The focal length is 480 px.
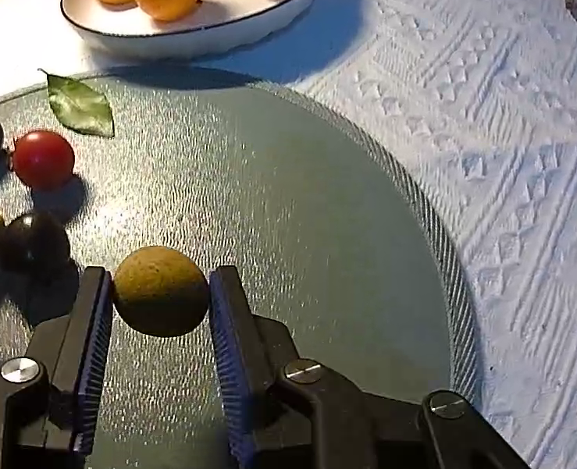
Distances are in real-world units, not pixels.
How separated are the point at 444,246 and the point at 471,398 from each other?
0.189 ft

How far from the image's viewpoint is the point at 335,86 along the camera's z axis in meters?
0.238

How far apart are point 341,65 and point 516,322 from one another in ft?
0.531

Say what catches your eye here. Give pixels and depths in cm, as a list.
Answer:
- tan longan (161, 289): 11.5 cm

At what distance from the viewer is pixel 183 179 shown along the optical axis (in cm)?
19.9

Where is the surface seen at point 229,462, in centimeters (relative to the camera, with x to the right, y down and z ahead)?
(-1.3, 6.8, 13.2)

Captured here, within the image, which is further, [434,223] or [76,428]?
[434,223]

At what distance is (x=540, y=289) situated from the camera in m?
0.164

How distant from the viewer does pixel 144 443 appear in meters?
0.134

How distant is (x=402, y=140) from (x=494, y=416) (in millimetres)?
125

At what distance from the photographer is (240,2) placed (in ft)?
0.944

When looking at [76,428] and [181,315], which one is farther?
[181,315]

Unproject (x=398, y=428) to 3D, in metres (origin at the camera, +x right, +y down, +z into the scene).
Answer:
(0.021, 0.033, 0.078)

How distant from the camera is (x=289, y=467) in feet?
0.244

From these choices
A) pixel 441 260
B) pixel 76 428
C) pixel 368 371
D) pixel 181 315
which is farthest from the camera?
pixel 441 260

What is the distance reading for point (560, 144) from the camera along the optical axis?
204 millimetres

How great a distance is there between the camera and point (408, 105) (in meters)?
0.227

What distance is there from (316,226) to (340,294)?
30 millimetres
